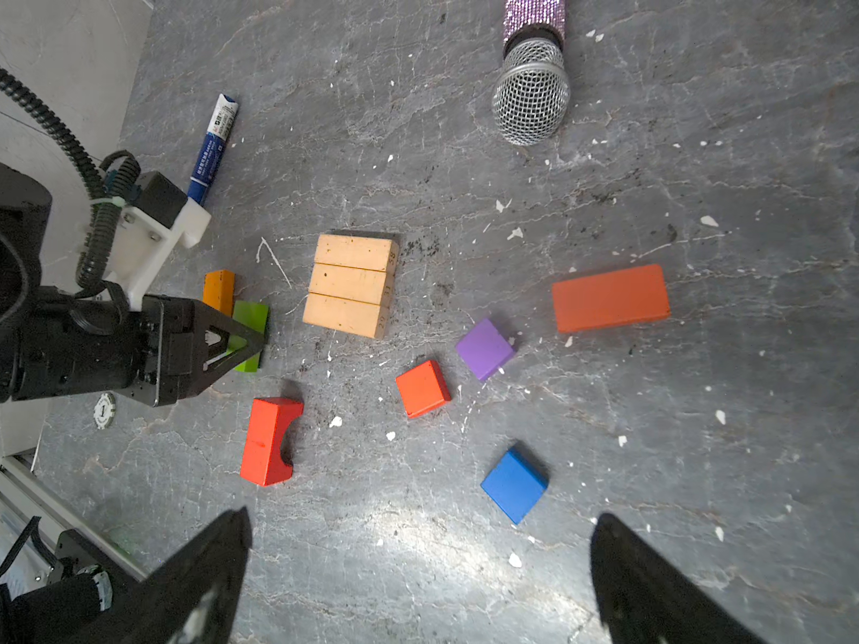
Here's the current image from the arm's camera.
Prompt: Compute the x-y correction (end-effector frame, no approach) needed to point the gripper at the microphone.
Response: 7.2 centimetres to the right and 10.8 centimetres up

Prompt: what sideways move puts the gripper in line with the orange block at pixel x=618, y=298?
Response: 12.0 centimetres to the right

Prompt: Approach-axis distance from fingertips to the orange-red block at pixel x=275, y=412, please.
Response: 16.8 centimetres

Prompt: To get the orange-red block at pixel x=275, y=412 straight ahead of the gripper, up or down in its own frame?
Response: down

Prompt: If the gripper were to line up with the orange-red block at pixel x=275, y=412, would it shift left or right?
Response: left

